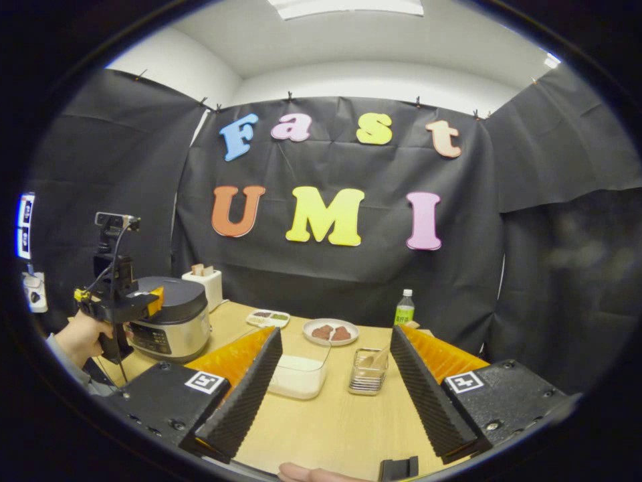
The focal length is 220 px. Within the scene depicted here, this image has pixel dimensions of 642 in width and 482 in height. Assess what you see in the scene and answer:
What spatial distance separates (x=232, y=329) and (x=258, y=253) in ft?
1.586

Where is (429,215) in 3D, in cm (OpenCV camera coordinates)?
(51.0, -14.2, 91.1)

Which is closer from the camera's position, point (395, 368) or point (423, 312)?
point (395, 368)

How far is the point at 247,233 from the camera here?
3.461 feet

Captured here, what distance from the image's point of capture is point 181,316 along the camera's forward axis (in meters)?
0.359

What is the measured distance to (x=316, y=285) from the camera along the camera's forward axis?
0.979 m

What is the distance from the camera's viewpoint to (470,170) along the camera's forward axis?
0.885 m

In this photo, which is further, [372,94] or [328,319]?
[372,94]

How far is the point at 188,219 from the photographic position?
1028 millimetres

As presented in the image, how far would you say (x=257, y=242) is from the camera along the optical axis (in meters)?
1.050

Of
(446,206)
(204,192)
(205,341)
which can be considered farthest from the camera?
(204,192)

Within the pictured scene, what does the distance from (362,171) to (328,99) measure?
26.12 inches

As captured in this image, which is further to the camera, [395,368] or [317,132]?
[317,132]

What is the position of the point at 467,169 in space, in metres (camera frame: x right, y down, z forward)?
(0.774, -0.448, 0.885)

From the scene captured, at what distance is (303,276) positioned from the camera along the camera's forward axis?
99.5 cm

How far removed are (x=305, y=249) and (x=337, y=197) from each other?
0.325 meters

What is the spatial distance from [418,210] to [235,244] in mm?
941

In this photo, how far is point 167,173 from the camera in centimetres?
100.3

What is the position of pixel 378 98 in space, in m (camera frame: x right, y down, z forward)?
(0.354, -1.072, 1.073)

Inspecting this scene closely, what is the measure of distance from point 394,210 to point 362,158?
1.199ft

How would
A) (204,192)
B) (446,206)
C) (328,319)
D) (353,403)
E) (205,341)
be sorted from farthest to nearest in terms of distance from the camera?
(204,192)
(446,206)
(328,319)
(205,341)
(353,403)

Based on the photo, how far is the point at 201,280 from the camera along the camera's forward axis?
0.730 m

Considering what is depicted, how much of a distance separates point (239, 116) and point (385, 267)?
1334 millimetres
